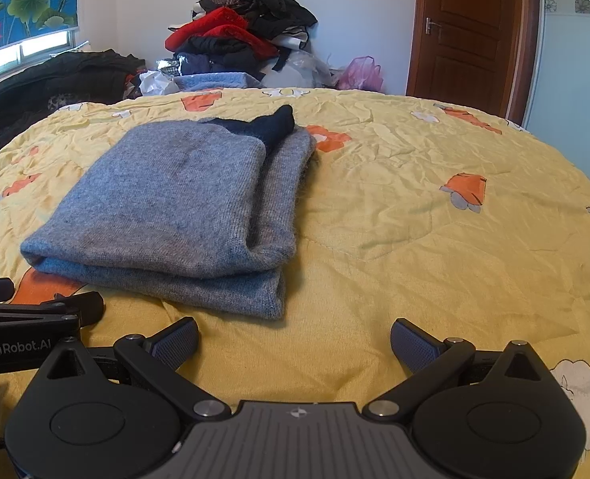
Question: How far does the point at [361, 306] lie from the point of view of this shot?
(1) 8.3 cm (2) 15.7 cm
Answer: 2

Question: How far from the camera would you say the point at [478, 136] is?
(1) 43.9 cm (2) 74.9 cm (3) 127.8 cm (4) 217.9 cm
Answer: 1

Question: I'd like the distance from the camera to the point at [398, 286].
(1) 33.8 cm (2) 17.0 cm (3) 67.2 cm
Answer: 2

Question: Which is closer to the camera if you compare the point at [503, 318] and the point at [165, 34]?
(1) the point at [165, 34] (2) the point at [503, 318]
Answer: 2

